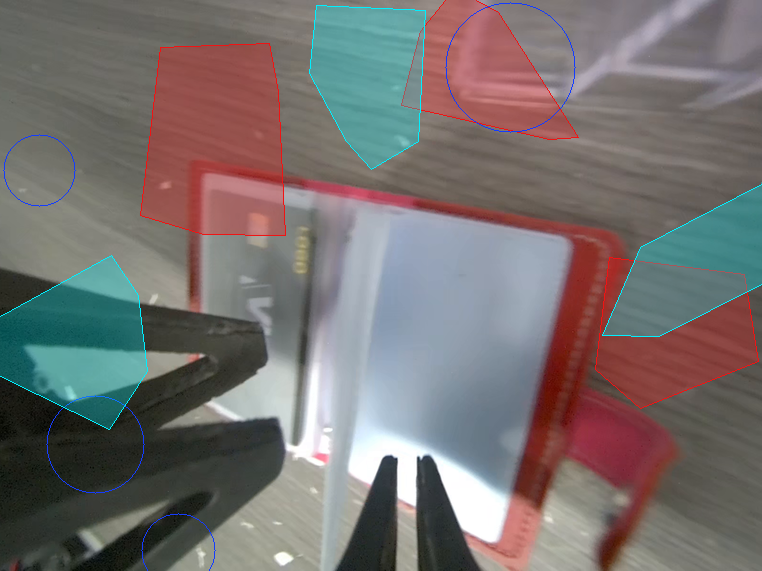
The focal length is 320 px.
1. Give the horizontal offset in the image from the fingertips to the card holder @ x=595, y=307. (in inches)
Right 2.0 inches
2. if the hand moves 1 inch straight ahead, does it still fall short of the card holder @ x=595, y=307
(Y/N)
N
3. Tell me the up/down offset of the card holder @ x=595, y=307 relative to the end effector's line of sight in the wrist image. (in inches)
Up 1.7 inches
